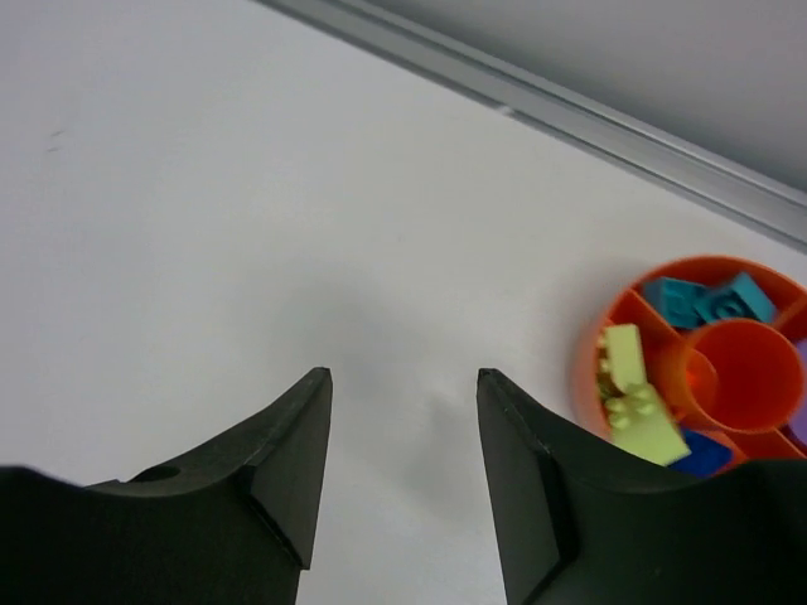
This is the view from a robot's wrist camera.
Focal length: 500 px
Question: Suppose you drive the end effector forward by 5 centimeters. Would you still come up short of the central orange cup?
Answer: Yes.

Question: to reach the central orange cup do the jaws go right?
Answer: Yes.

